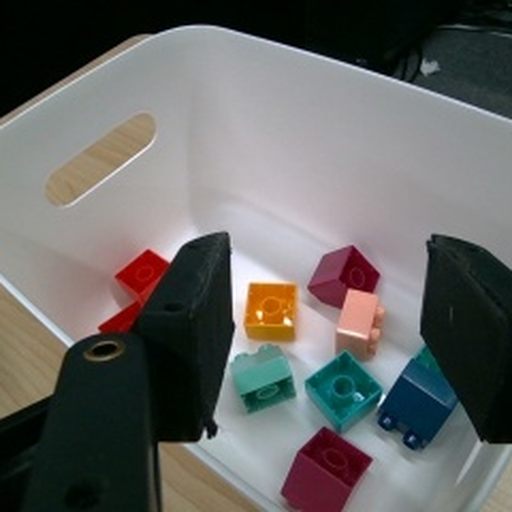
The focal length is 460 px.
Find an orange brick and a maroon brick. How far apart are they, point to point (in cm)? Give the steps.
Orange brick: at (272, 310), depth ≈ 30.2 cm
Maroon brick: at (344, 274), depth ≈ 30.2 cm
Difference in the image plane ≈ 5.3 cm
Depth difference = 30.2 - 30.2 = 0.0 cm
Straight-line distance = sqrt(difference in the image plane^2 + depth difference^2) = sqrt(5.3^2 + 0.0^2) = 5.3 cm
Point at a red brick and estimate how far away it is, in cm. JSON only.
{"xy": [141, 276], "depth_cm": 32.1}
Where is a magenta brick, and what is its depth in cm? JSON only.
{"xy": [327, 470], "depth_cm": 23.5}
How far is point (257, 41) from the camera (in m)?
0.260
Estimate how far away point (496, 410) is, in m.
0.078
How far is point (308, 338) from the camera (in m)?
0.305
